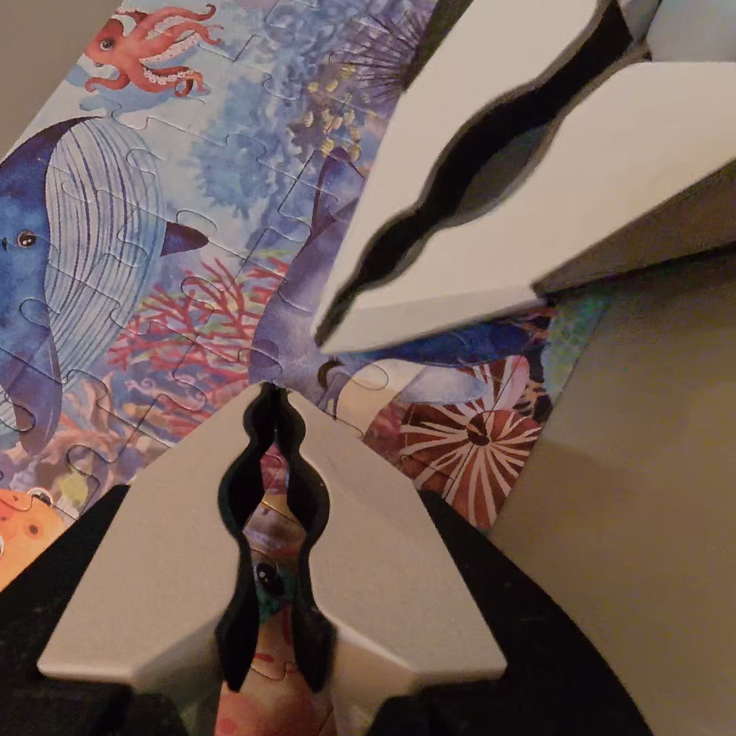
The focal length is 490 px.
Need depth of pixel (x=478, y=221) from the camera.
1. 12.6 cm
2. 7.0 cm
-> 1
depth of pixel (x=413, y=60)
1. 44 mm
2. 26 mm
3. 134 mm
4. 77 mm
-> 3
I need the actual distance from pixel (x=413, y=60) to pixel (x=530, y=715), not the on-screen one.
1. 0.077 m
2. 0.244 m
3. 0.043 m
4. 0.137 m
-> 4
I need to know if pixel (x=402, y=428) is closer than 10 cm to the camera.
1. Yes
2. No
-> 2
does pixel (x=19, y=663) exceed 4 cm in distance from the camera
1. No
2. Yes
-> 2
